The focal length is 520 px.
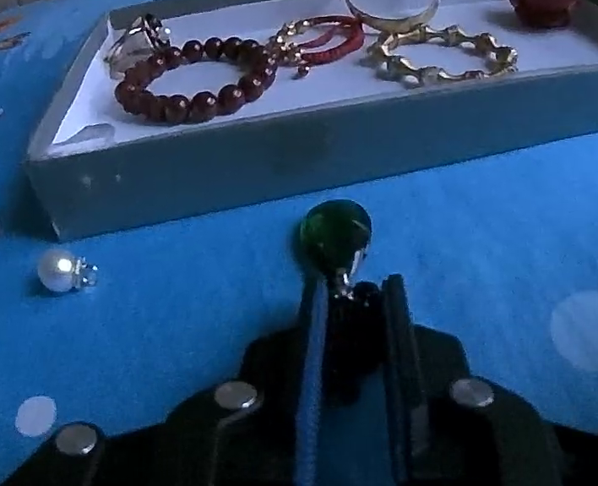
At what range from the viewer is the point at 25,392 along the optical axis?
12.5 cm

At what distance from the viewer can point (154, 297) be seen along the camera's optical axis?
148 mm

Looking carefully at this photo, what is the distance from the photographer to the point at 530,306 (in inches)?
5.09

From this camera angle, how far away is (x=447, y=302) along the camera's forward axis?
0.135m

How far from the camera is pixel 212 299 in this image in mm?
146

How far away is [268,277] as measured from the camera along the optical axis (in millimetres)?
150

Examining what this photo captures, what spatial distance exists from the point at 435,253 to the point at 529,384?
50 mm

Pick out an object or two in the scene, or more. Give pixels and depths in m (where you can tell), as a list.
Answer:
- green pendant [335, 226]: 0.151 m
- dark red bead bracelet [192, 82]
- grey tray [356, 141]: 0.165 m

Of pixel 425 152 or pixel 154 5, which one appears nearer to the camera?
pixel 425 152

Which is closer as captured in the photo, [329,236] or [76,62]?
[329,236]

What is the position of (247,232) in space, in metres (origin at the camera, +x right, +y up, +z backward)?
(-0.016, 0.003, -0.165)

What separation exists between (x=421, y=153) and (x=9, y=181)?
0.577ft

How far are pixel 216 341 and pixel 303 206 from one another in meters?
0.058

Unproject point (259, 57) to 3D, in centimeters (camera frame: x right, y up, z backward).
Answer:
(-2.1, 9.1, -24.7)

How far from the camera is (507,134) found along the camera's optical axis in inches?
6.91

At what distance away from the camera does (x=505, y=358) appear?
0.391 ft

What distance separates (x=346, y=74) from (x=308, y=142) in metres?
0.093

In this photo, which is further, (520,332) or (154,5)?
(154,5)
